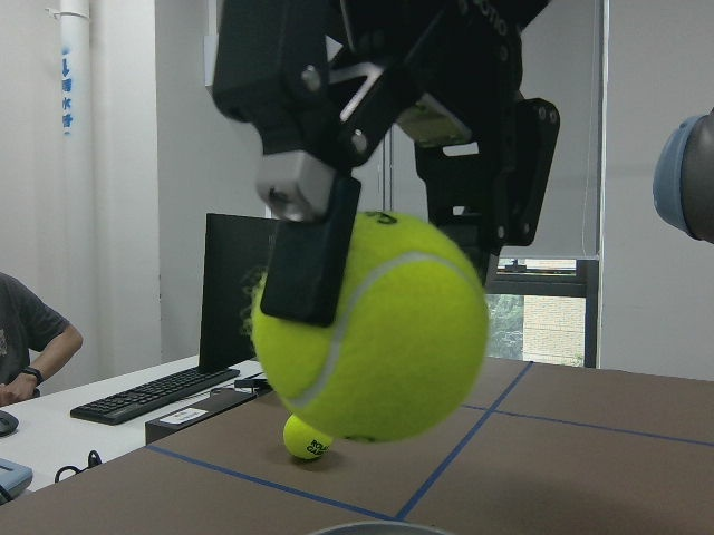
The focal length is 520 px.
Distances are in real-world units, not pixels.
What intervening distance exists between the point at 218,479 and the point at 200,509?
72mm

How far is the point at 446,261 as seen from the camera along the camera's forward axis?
14.3 cm

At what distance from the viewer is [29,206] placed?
2.485 metres

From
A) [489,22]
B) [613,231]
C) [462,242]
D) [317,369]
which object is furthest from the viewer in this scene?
[613,231]

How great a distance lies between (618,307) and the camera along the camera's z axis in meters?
2.244

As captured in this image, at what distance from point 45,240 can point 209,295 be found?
1.958m

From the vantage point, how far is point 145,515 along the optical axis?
0.562m

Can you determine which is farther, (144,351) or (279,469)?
(144,351)

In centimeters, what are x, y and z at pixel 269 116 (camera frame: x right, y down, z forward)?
(-2.1, -3.6, 12.2)

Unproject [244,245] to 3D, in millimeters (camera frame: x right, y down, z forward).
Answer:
(-242, -52, 1120)

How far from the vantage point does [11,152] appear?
94.52 inches

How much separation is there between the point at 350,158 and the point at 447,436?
732 millimetres

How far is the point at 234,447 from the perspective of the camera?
744 mm

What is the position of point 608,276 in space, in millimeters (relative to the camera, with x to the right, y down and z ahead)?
(1096, 31, 2256)

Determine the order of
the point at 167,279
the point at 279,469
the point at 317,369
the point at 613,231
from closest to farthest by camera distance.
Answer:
1. the point at 317,369
2. the point at 279,469
3. the point at 613,231
4. the point at 167,279

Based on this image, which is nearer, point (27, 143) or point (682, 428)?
point (682, 428)

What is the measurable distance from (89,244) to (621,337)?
245.3 cm

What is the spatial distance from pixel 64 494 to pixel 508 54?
67.6 centimetres

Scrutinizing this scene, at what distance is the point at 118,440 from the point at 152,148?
164.0 centimetres

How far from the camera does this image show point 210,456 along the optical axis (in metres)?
0.714

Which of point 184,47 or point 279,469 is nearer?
point 279,469

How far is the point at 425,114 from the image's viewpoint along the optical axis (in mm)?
166

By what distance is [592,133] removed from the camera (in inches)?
90.00
